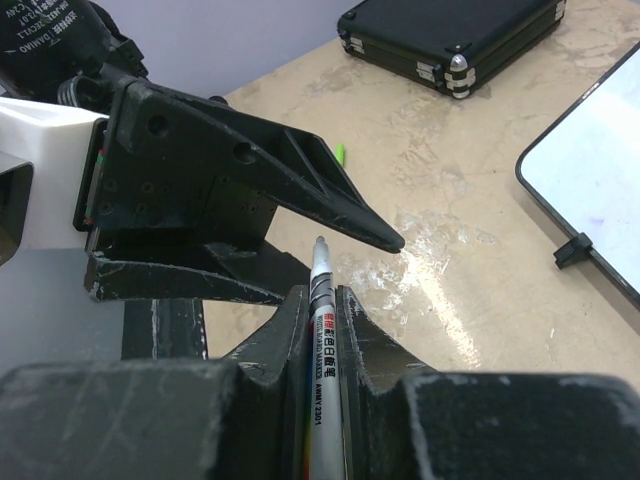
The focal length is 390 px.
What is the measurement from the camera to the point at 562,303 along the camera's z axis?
347 mm

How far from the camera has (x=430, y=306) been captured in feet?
1.269

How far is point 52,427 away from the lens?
0.030 meters

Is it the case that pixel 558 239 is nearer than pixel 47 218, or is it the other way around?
pixel 47 218

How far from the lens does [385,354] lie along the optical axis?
0.083 metres

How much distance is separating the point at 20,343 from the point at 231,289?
54.9cm

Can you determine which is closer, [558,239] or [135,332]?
[558,239]

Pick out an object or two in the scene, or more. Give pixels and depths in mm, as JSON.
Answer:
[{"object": "white marker", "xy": [322, 341], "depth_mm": 113}]

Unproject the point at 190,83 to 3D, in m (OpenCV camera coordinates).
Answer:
(-0.277, -0.327, 0.786)

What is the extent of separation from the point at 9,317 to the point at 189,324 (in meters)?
0.338

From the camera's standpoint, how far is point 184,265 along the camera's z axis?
0.171 m

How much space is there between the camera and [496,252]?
0.396m

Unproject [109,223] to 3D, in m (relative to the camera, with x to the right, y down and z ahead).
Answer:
(-0.087, -0.009, 0.155)

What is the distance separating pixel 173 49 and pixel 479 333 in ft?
2.388

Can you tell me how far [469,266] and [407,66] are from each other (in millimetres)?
348

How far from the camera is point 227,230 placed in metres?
0.193

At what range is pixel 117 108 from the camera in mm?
141

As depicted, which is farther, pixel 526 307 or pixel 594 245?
pixel 526 307
